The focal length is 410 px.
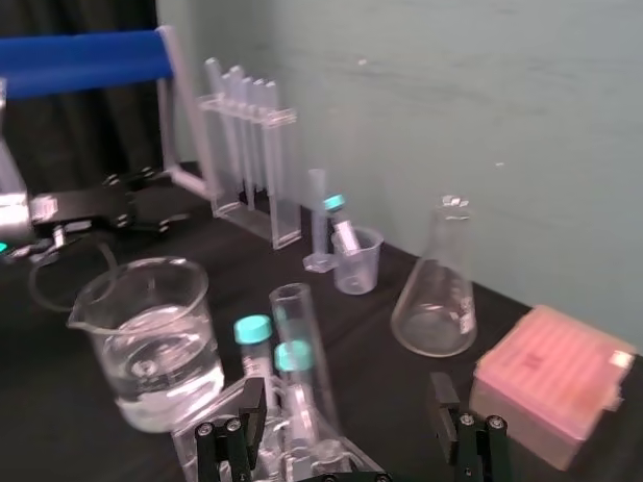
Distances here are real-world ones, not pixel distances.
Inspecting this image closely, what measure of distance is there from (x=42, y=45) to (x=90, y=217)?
271 mm

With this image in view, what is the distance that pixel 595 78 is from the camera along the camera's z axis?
551mm

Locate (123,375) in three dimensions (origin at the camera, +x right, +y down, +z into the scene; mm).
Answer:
(-145, 98, 297)

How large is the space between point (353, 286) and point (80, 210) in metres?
0.308

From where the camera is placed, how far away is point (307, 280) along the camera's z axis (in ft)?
1.702

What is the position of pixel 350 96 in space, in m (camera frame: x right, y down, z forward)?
(0.062, -0.309, 0.876)

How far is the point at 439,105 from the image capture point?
734mm

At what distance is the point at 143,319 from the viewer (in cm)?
35.6

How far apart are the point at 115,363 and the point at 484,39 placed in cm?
66.6

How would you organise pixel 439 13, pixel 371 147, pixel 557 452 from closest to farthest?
pixel 557 452 → pixel 439 13 → pixel 371 147

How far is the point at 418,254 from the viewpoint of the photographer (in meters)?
0.903

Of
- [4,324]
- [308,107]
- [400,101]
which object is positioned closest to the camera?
[4,324]

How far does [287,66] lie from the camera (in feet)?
3.235

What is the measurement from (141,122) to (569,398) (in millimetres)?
929

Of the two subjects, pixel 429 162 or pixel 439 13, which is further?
pixel 429 162

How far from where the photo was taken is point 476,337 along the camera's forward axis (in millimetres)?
425

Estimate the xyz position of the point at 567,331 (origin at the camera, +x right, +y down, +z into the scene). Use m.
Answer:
(0.217, 0.080, 0.357)

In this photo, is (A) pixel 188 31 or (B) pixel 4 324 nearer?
(B) pixel 4 324

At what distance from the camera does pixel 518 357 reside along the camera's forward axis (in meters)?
0.333

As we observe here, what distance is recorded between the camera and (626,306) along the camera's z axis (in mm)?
626

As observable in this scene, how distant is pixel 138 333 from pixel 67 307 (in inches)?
10.53

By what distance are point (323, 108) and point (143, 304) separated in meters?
0.714

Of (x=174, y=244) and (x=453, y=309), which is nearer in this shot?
(x=453, y=309)
